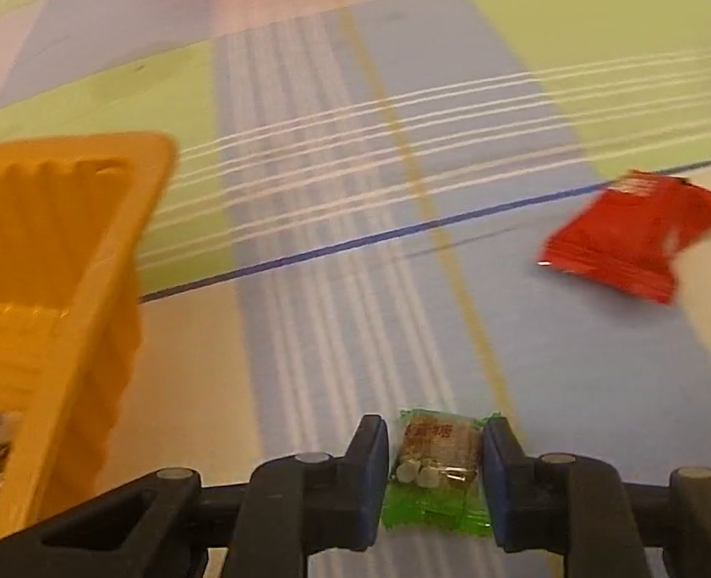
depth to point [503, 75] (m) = 0.282
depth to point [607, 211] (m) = 0.199
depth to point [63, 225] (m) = 0.204
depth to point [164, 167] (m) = 0.178
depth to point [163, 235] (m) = 0.250
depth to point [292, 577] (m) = 0.068
